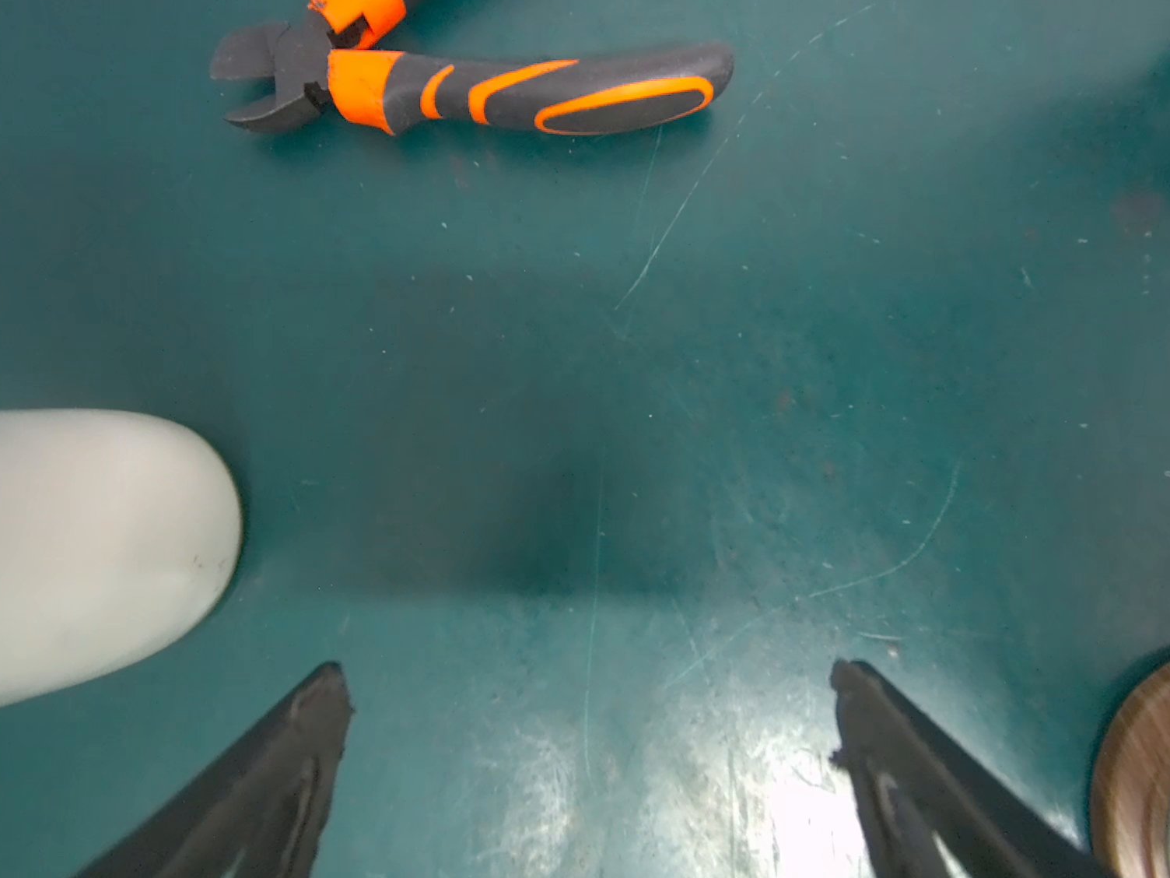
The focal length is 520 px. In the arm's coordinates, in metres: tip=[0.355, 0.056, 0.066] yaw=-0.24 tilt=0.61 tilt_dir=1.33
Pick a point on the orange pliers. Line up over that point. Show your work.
Orange pliers: pixel (481, 88)
Spot straight below the gripper: (587, 624)
Gap right in the image ≈ -0.029 m
Gap up in the image ≈ 0.142 m
Image right, in the arm's axes = (cos(yaw), sin(yaw)) = (cos(-0.24), sin(-0.24)) = (0.971, -0.238)
Image up, in the arm's axes = (-sin(yaw), cos(yaw)) = (0.238, 0.971)
Move = gap right · image right + gap up · image up = -0.029 · (0.971, -0.238) + 0.142 · (0.238, 0.971) = (0.006, 0.145) m
New position = tip + move = (0.355, 0.056) + (0.006, 0.145) = (0.361, 0.201) m
Distance to move = √(0.006² + 0.145²) = 0.145 m
Lined up before moving (within 0.02 m)? 0.145 ≥ 0.02, so no
